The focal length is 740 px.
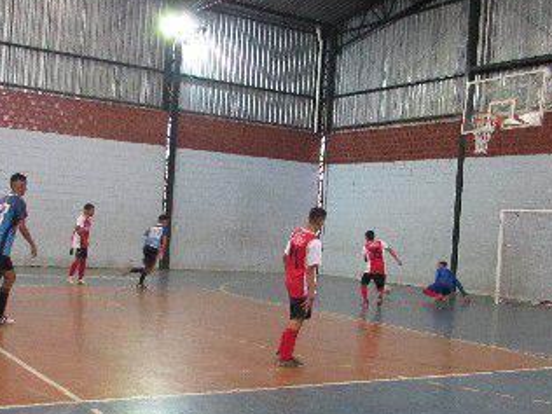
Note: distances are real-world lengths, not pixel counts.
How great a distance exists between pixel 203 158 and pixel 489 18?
10.4m

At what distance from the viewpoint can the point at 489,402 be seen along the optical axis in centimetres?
750

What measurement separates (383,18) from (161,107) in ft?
28.2

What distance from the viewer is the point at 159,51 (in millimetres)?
25221

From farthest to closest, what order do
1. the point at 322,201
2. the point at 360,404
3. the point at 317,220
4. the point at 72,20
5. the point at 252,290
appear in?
the point at 322,201, the point at 72,20, the point at 252,290, the point at 317,220, the point at 360,404

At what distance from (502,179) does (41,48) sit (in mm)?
14773

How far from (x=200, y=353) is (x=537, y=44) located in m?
16.8

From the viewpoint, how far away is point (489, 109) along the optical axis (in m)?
21.0

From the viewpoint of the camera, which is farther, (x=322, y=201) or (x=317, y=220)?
(x=322, y=201)

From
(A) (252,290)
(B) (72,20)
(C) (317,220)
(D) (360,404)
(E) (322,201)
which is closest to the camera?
(D) (360,404)

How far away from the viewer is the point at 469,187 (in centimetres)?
2339

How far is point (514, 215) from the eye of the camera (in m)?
22.0

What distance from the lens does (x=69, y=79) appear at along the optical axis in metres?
23.5

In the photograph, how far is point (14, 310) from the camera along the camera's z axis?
40.1 feet

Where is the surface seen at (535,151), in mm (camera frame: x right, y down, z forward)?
(7468, -1605, 21737)

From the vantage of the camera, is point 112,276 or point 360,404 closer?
point 360,404

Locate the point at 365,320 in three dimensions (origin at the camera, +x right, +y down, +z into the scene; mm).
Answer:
(1714, 2178, 14167)

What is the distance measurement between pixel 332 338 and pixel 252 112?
16848 millimetres

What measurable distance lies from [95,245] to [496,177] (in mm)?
12852

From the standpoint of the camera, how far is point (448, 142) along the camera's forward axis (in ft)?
79.3

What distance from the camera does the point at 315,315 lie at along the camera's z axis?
570 inches

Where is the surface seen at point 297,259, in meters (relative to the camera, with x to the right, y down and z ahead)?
(0.26, 0.64, 8.97)

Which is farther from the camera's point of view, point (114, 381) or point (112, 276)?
point (112, 276)
